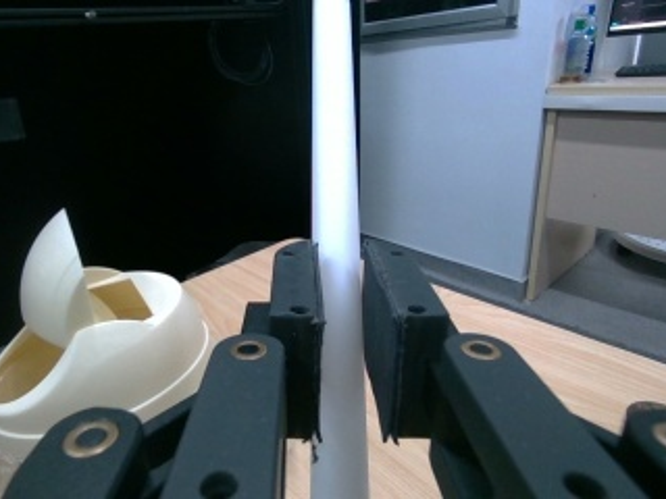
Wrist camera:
| the white tube located at (336, 188) camera distance (m) | 0.10 |
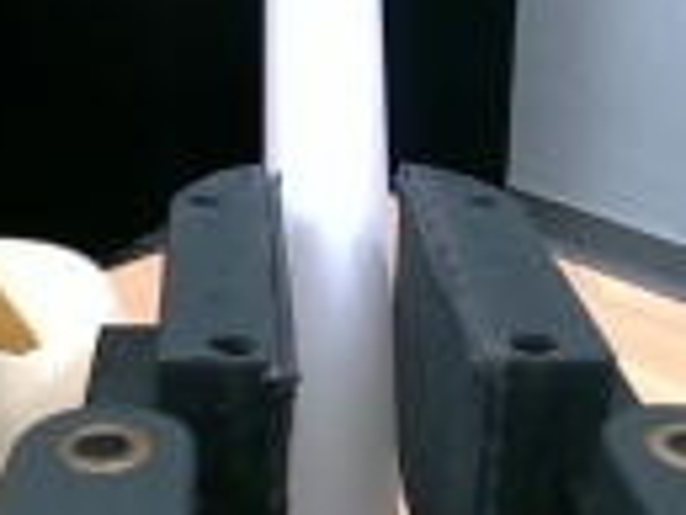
| the spot at (678, 18) camera distance (m) | 1.72 |
